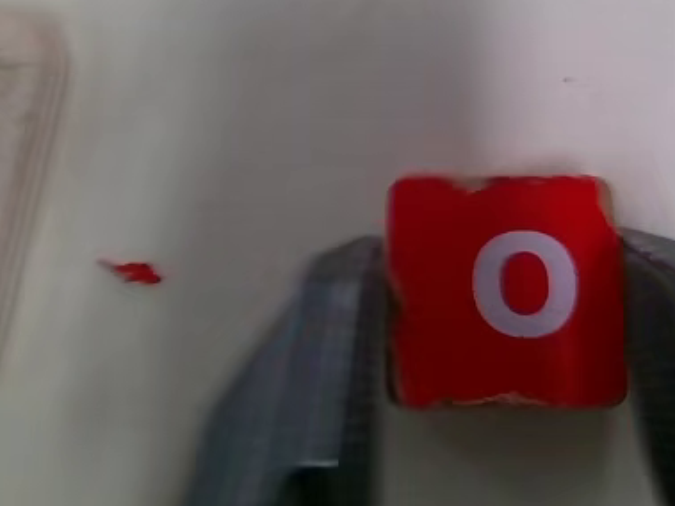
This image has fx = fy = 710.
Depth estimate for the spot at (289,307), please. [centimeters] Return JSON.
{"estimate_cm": 7.9}
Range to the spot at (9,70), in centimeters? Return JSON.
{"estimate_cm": 12.2}
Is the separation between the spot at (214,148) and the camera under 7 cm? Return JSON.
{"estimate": false}
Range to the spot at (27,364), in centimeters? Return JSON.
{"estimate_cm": 11.6}
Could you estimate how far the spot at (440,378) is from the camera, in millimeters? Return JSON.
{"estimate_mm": 91}
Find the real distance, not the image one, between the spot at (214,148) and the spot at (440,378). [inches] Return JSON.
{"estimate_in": 2.1}
